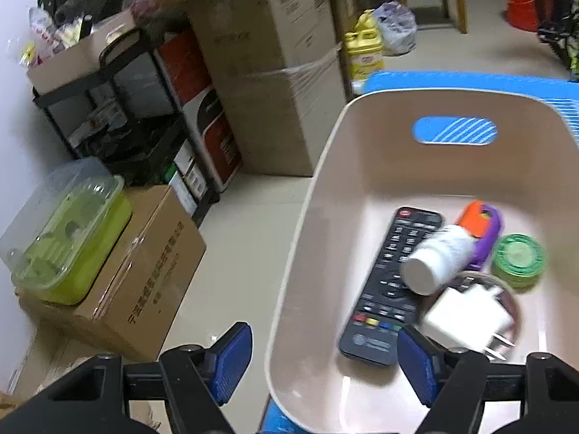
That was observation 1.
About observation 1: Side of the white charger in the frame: right.
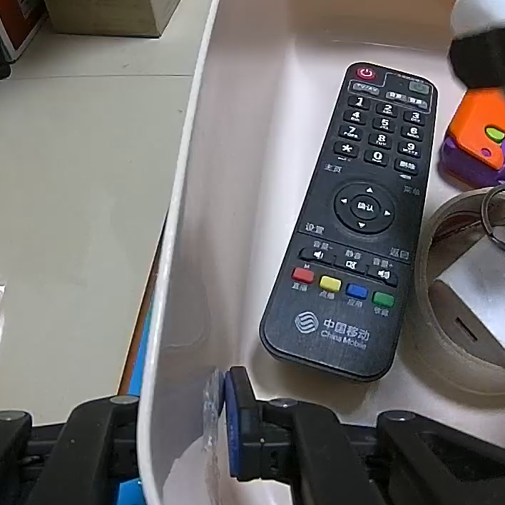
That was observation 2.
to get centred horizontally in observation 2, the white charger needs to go left.
